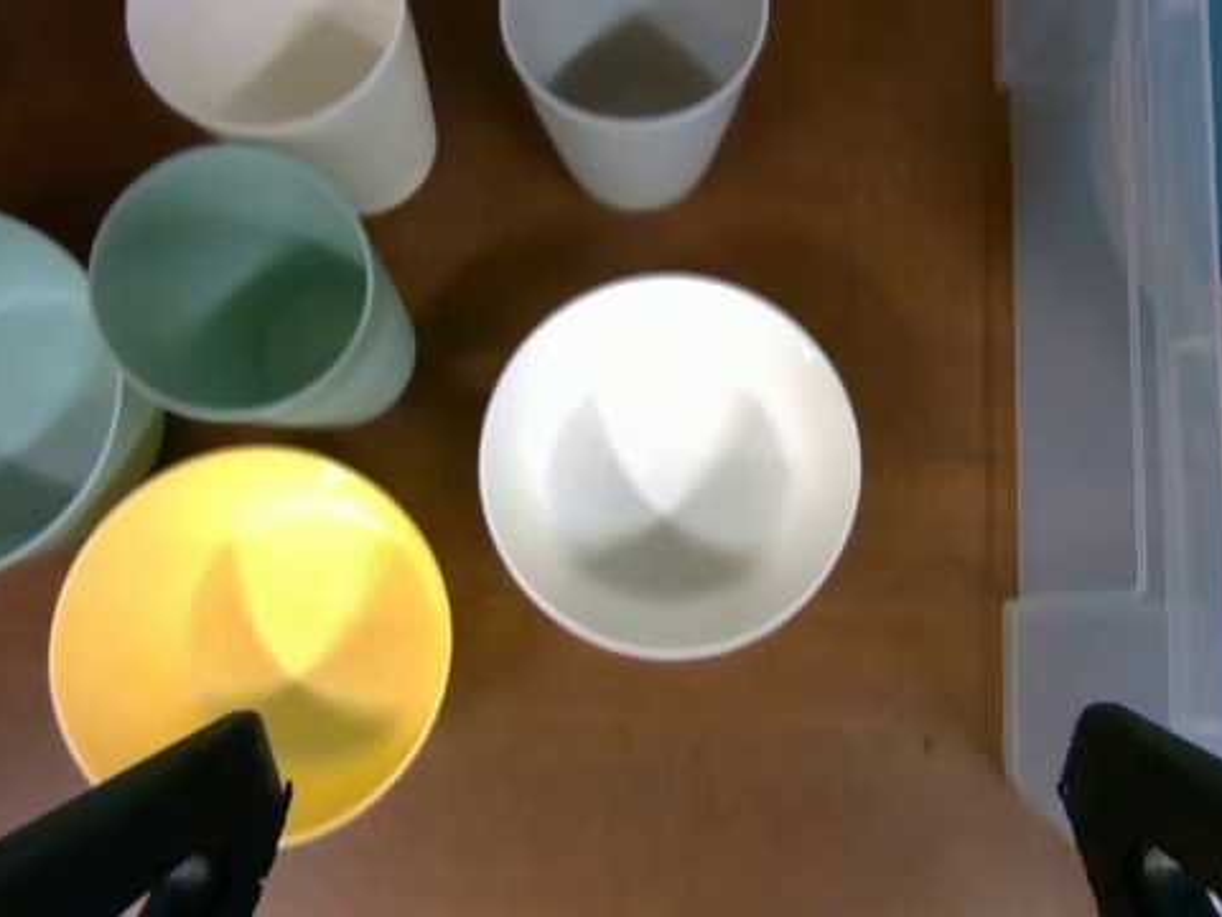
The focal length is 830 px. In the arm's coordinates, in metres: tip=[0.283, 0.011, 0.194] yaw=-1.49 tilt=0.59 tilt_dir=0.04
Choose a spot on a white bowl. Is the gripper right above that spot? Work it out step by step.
White bowl: at (670, 436)
Spot straight below the gripper: (665, 638)
Gap right in the image ≈ 0.002 m
Gap up in the image ≈ 0.071 m
Image right, in the arm's axes = (cos(yaw), sin(yaw)) = (cos(-1.49), sin(-1.49)) = (0.081, -0.997)
Image up, in the arm's axes = (-sin(yaw), cos(yaw)) = (0.997, 0.081)
Move = gap right * image right + gap up * image up = 0.002 * (0.081, -0.997) + 0.071 * (0.997, 0.081) = (0.071, 0.004) m
Target = tip + move = (0.283, 0.011) + (0.071, 0.004) = (0.354, 0.015) m
Distance to move = sqrt(0.071^2 + 0.004^2) = 0.071 m
Lined up (within 0.02 m)? 0.071 >= 0.02, so no
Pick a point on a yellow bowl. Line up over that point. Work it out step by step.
Yellow bowl: at (253, 599)
Spot straight below the gripper: (665, 638)
Gap right in the image ≈ -0.146 m
Gap up in the image ≈ 0.011 m
Image right, in the arm's axes = (cos(yaw), sin(yaw)) = (cos(-1.49), sin(-1.49)) = (0.081, -0.997)
Image up, in the arm's axes = (-sin(yaw), cos(yaw)) = (0.997, 0.081)
Move = gap right * image right + gap up * image up = -0.146 * (0.081, -0.997) + 0.011 * (0.997, 0.081) = (-0.001, 0.146) m
Target = tip + move = (0.283, 0.011) + (-0.001, 0.146) = (0.282, 0.157) m
Distance to move = sqrt((-0.001)^2 + 0.146^2) = 0.146 m
Lined up to begin with (within 0.02 m)? 0.146 >= 0.02, so no
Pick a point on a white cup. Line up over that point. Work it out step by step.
White cup: at (291, 75)
Spot straight below the gripper: (665, 638)
Gap right in the image ≈ -0.135 m
Gap up in the image ≈ 0.195 m
Image right, in the arm's axes = (cos(yaw), sin(yaw)) = (cos(-1.49), sin(-1.49)) = (0.081, -0.997)
Image up, in the arm's axes = (-sin(yaw), cos(yaw)) = (0.997, 0.081)
Move = gap right * image right + gap up * image up = -0.135 * (0.081, -0.997) + 0.195 * (0.997, 0.081) = (0.183, 0.150) m
Target = tip + move = (0.283, 0.011) + (0.183, 0.150) = (0.466, 0.161) m
Distance to move = sqrt(0.183^2 + 0.150^2) = 0.237 m
Lined up to begin with (within 0.02 m)? 0.237 >= 0.02, so no
